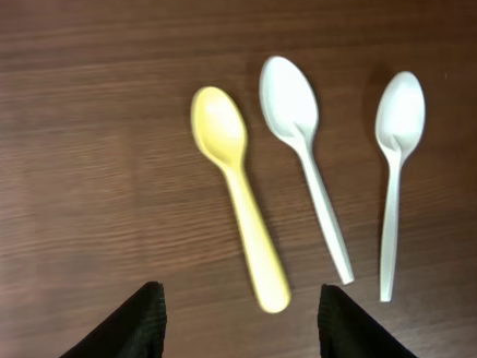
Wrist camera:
Tell me if the fingertips are on the left or right side of the yellow spoon at column 216, row 118 as seen in the image.
=> Right
Toward the white spoon at column 289, row 105: must the yellow spoon at column 216, row 118 shift left or right in the frame?
=> Right
Looking at this image, if the gripper moves 220mm forward, will the fingertips stop short of the yellow spoon at column 216, row 118? Answer yes or no.
=> No
Should the gripper move up or down in the image if it needs to get away from the white spoon at column 289, row 105?
=> Down
